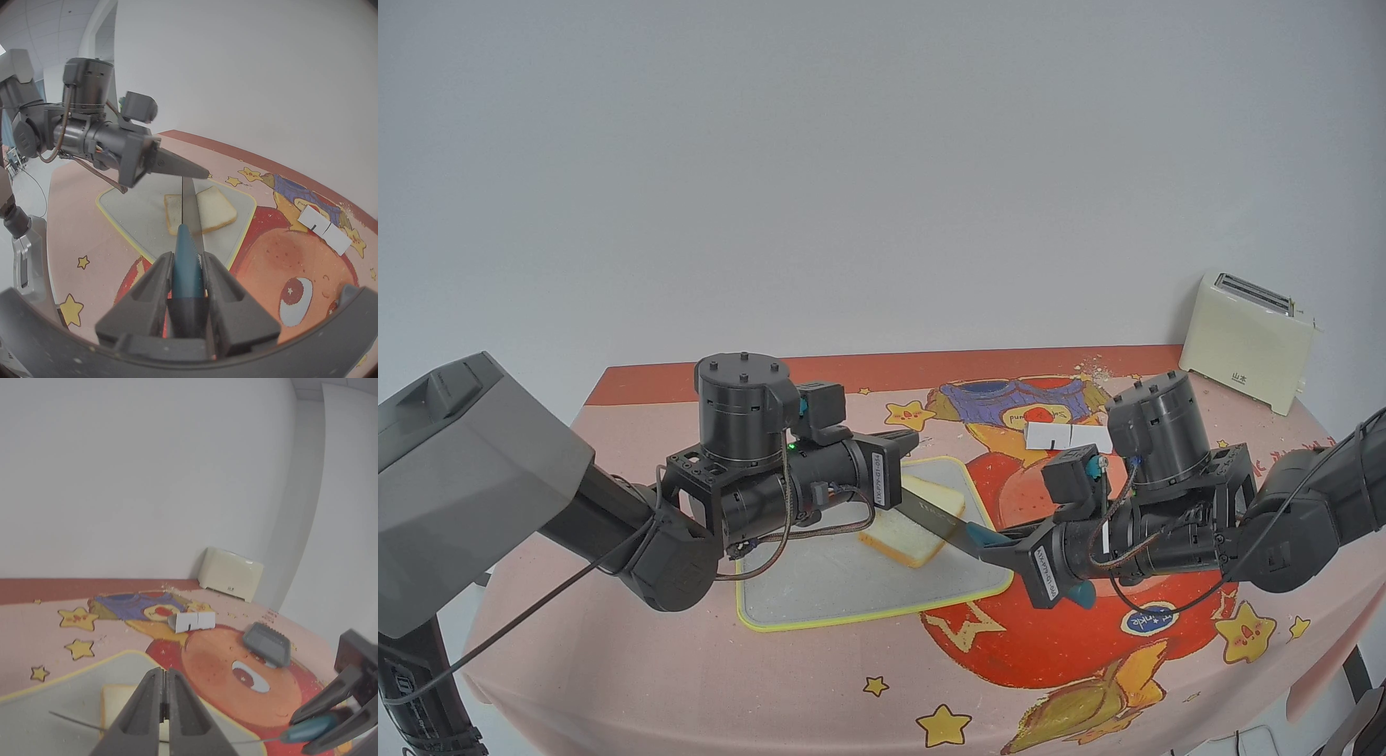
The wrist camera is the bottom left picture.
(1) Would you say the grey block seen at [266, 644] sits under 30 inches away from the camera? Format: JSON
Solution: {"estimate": true}
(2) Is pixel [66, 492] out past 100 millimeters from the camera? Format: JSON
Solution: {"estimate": true}
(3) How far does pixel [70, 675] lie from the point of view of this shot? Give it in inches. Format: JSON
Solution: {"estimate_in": 4.5}
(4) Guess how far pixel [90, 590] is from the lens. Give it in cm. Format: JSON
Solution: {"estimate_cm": 30.4}
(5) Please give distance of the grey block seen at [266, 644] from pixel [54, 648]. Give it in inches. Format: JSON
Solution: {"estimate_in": 15.5}
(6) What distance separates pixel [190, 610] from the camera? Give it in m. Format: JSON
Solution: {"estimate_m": 0.393}
